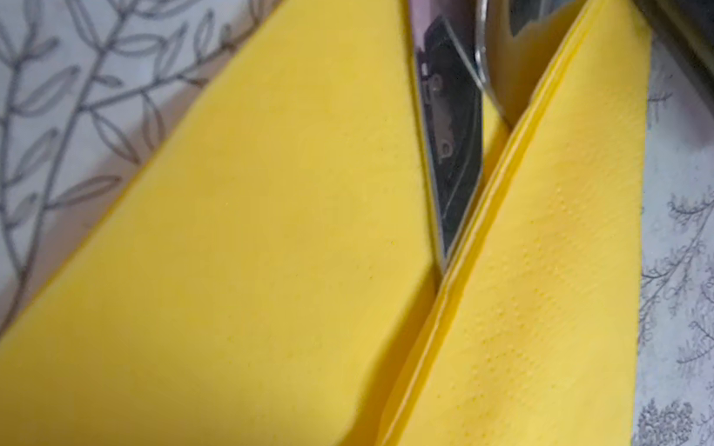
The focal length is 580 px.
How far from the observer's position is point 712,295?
0.632 ft

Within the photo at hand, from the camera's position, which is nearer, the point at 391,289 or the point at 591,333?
the point at 391,289

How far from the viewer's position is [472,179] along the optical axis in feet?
0.34

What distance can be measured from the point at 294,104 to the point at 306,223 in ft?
0.05

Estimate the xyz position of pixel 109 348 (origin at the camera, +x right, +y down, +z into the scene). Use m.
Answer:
(-0.030, 0.015, 0.074)

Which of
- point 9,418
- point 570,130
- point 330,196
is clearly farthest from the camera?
point 570,130

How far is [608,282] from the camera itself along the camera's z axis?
5.12 inches

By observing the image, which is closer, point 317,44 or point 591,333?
point 317,44

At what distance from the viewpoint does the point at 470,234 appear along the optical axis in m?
0.10

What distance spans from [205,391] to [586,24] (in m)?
0.09

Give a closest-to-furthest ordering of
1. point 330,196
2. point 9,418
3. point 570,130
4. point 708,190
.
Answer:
1. point 9,418
2. point 330,196
3. point 570,130
4. point 708,190

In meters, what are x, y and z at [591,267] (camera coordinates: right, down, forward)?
(0.053, 0.010, 0.125)

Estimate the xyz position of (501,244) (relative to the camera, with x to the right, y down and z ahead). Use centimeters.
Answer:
(2.8, 0.4, 10.9)

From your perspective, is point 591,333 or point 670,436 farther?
point 670,436

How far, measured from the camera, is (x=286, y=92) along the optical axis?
84 mm

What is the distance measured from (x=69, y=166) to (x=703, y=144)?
172 mm

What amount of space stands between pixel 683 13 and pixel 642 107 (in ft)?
0.09

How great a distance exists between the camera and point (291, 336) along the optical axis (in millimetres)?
89

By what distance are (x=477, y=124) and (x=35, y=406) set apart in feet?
0.25

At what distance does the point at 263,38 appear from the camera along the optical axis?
0.08m

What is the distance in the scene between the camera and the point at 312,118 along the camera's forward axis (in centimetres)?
8.7

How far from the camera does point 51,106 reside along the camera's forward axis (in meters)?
0.07

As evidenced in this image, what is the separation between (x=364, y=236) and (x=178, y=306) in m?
0.03
